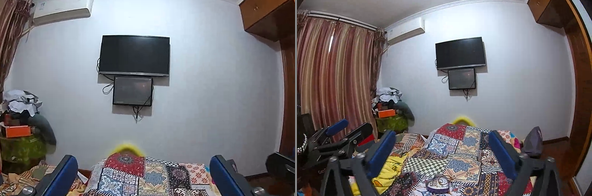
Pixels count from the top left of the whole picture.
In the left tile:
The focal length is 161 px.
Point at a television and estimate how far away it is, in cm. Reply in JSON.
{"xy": [135, 55], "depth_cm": 160.2}
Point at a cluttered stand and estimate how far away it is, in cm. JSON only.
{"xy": [21, 131], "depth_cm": 124.0}
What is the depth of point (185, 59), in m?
1.676
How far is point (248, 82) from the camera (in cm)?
169.0
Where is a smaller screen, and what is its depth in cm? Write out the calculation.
Location: (133, 90)
Opposite edges: (113, 90), (152, 91)
Size in pixels = sqrt((152 - 113)^2 + (91 - 90)^2) = 39 px
Real size ≈ 38.9 cm
Distance from the camera = focal length * real size / size in pixels = 161 * 38.9 / 39 = 160.6 cm
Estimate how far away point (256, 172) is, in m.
1.747
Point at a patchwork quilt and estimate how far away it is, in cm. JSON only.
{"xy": [117, 193], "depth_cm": 71.7}
